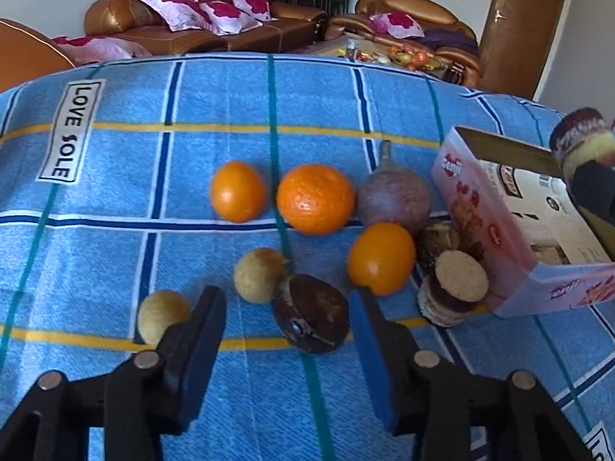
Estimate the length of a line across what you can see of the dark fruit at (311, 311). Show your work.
Physical size ≈ 3.0 cm
Opposite edges: (295, 345), (326, 282)
Size in pixels = √((326 - 295)² + (345 - 282)²) = 70 px
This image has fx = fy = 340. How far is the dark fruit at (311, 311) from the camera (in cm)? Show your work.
Distance = focal length × physical size / size in pixels = 340 × 3.0 / 70 = 14.6 cm
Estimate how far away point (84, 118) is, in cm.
21.6
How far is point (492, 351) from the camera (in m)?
0.15
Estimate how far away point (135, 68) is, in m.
0.24
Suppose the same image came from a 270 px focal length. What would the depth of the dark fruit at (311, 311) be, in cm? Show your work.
Distance = focal length × physical size / size in pixels = 270 × 3.0 / 70 = 11.6 cm
